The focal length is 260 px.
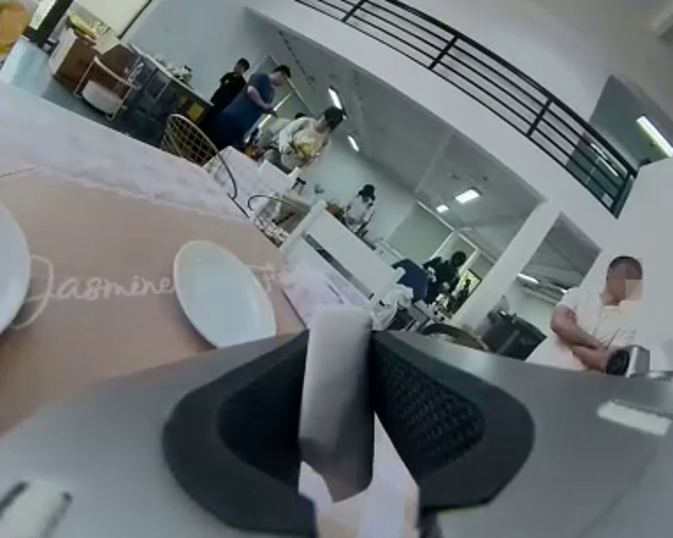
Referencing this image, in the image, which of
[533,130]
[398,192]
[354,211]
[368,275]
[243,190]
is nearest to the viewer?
[368,275]

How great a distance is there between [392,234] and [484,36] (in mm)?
3698

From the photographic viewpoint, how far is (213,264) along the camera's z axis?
0.311 metres

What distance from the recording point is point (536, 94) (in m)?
2.352

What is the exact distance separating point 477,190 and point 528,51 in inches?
89.90

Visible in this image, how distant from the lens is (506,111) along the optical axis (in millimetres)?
2499

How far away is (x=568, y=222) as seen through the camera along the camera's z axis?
251.2 centimetres

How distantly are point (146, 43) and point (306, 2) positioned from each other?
244.3cm

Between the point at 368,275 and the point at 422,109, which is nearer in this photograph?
the point at 368,275

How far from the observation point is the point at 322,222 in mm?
858

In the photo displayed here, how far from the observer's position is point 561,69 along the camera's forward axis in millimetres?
2145

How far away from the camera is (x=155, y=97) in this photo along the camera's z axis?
2125 mm

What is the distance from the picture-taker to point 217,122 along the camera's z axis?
8.670 ft

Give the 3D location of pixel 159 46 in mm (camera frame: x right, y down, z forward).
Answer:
(-2475, -2812, 2373)

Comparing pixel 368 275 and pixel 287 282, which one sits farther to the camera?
pixel 368 275

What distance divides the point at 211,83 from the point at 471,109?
404.2 cm

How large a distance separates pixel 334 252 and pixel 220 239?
48.4 cm

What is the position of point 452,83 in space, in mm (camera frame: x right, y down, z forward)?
(1430, -2197, 2526)

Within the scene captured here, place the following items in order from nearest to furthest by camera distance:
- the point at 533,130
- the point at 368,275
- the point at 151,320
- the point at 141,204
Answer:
the point at 151,320 < the point at 141,204 < the point at 368,275 < the point at 533,130

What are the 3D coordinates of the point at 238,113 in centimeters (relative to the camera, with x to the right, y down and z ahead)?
(-116.8, -174.1, 260.5)

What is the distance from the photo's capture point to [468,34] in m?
2.356

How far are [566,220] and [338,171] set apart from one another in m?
4.022

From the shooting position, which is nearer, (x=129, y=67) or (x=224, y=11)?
(x=129, y=67)
